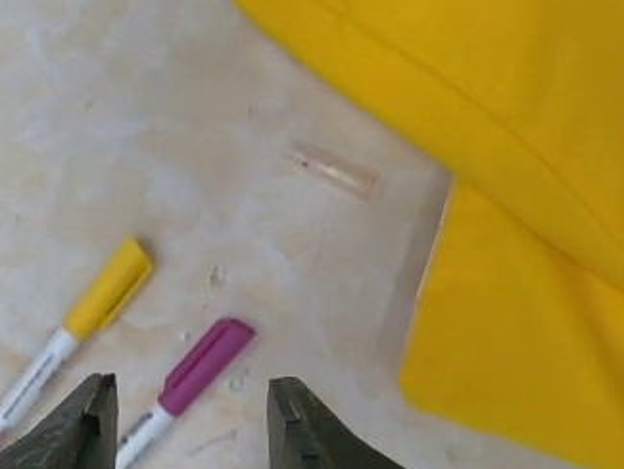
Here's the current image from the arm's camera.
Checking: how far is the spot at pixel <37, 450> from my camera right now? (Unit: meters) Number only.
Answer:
0.097
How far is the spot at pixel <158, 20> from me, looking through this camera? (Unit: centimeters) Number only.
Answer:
28.5
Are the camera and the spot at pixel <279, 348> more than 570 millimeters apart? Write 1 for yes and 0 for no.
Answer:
0
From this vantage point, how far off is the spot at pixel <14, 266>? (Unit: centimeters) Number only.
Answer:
27.7
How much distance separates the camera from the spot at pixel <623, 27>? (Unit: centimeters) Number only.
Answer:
22.8
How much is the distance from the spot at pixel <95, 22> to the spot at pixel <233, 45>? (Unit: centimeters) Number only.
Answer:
5.5
